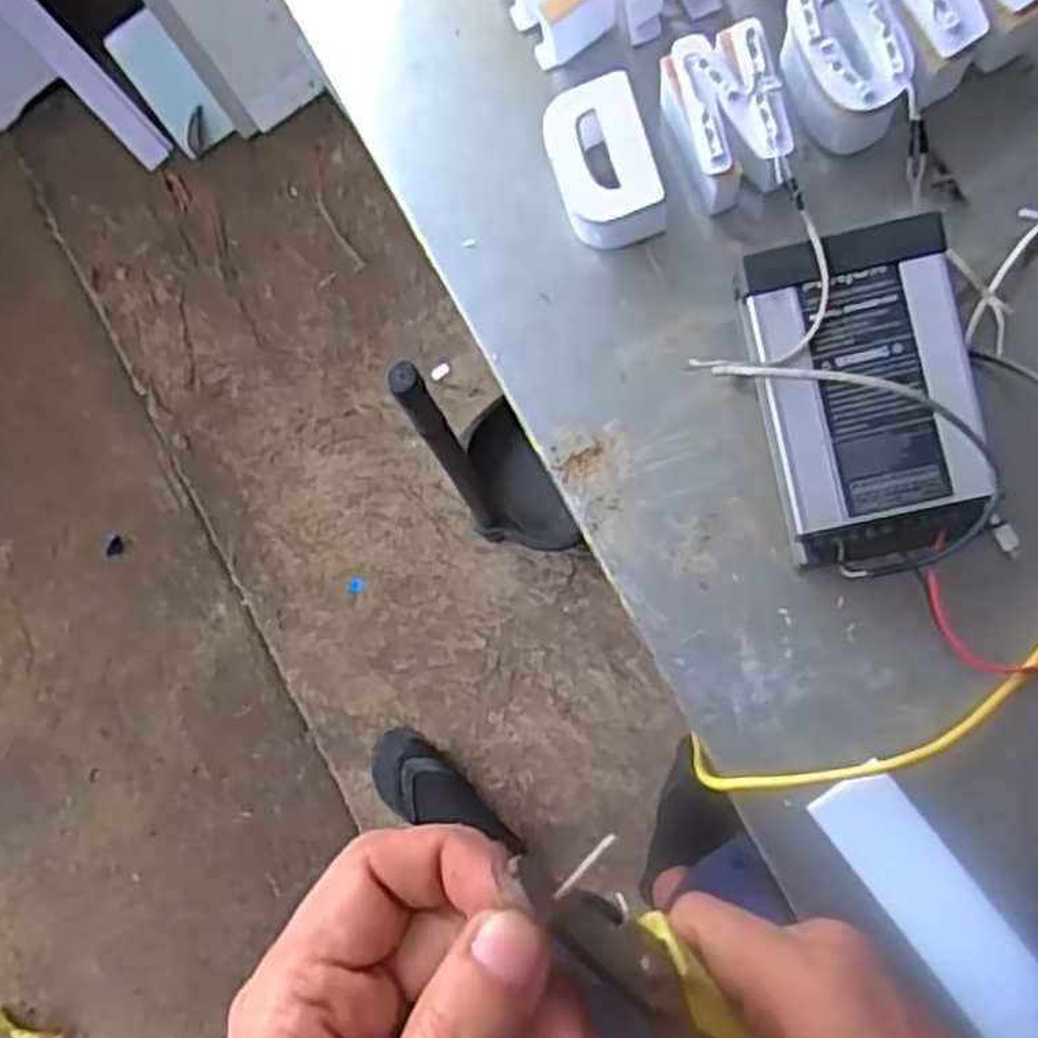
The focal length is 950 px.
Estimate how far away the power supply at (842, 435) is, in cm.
54.2
